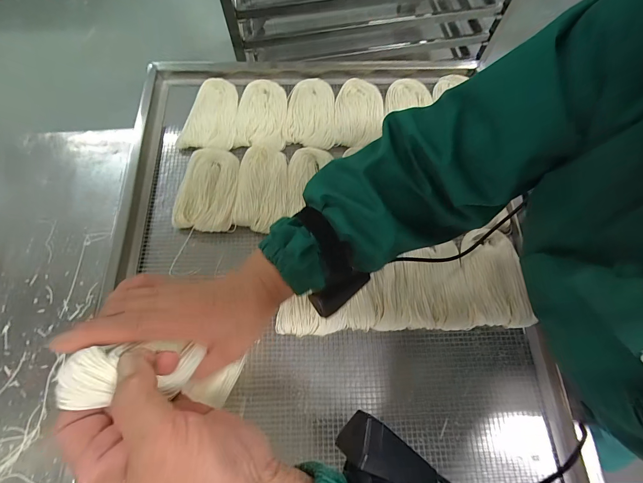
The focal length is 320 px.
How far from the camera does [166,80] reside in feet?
1.86

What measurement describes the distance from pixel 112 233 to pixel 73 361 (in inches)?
13.18

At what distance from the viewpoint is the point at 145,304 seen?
0.25 m

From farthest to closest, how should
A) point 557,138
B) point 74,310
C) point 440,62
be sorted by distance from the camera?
1. point 440,62
2. point 74,310
3. point 557,138

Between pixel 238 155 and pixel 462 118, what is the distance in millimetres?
366

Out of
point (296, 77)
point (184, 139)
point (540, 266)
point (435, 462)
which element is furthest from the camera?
point (296, 77)

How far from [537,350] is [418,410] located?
17.6cm

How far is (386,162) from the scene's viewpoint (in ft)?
0.96

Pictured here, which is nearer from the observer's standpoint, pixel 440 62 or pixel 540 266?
pixel 540 266

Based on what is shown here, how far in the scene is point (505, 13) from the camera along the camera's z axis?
1.06 m

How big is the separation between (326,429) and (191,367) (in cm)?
22.6

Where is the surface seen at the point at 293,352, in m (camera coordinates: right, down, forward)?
(-0.037, 0.146, 0.418)

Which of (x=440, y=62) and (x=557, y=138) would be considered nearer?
(x=557, y=138)

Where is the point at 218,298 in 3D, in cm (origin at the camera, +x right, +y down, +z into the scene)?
(-8.6, 4.7, 26.5)

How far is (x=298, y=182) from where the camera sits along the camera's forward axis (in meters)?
0.48

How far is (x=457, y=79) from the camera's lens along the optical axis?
0.58 metres

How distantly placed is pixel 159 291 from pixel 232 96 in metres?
0.40

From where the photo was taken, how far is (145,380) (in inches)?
7.01

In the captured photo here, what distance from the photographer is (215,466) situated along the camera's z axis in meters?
0.16

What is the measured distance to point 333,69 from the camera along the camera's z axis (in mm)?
577

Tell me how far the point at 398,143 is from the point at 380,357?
27.1cm

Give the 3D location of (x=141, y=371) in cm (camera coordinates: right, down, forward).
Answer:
(-10.4, 7.5, 18.3)

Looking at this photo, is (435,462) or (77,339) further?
(435,462)
